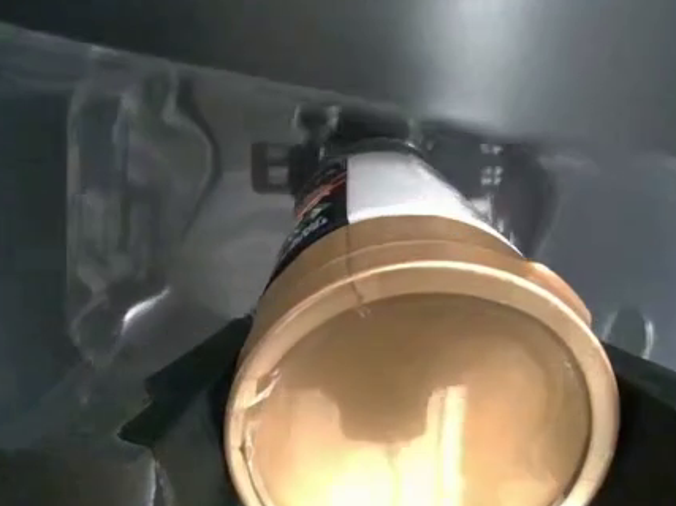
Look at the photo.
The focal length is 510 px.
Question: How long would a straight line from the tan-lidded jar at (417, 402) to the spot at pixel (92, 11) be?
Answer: Roughly 6.8 in.

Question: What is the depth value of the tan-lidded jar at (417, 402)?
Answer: Estimated at 3.2 in.

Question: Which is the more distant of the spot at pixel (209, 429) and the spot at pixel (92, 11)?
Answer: I'd go with the spot at pixel (92, 11).

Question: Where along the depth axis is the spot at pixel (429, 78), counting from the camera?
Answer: The camera is 6.9 in from the spot at pixel (429, 78).

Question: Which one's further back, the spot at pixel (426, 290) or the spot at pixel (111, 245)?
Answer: The spot at pixel (111, 245), it's more distant.

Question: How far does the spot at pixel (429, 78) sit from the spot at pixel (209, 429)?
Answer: 5.5 in

